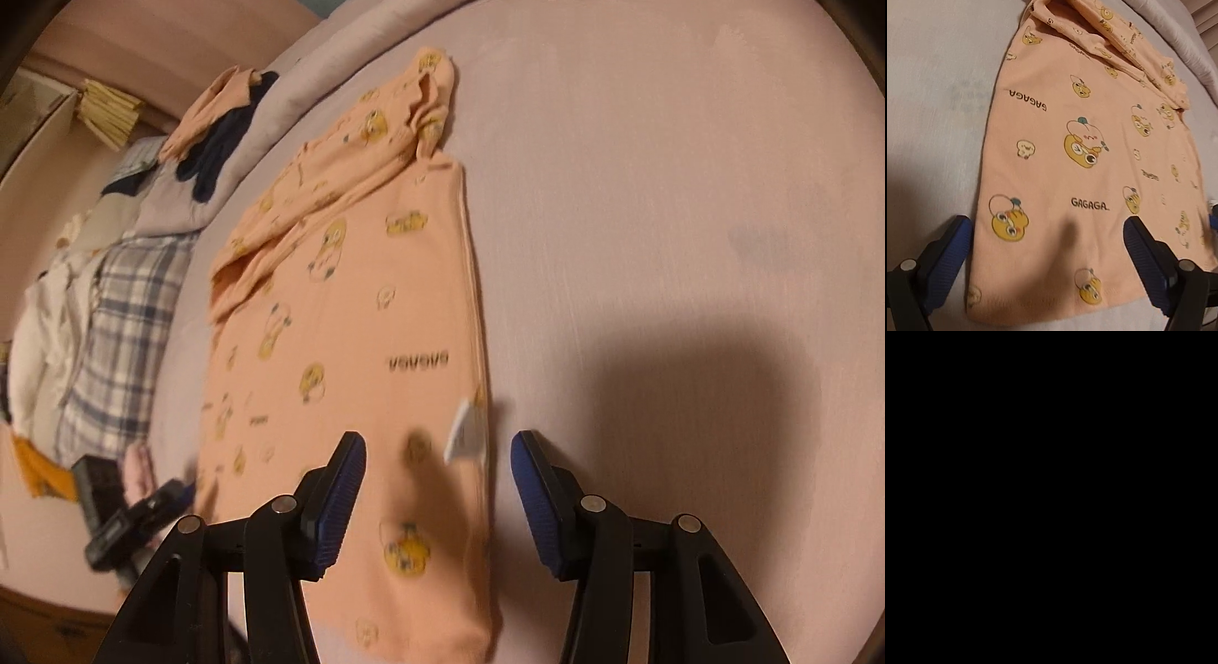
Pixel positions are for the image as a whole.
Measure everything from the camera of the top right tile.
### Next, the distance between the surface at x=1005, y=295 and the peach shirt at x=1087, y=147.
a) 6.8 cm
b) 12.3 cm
b

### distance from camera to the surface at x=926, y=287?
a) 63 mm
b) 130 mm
a

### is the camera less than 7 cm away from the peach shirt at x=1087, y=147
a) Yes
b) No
b

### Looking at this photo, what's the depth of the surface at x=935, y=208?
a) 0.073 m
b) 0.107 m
b

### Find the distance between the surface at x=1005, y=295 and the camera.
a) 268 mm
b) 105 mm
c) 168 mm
b

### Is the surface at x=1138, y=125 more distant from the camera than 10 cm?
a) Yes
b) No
a

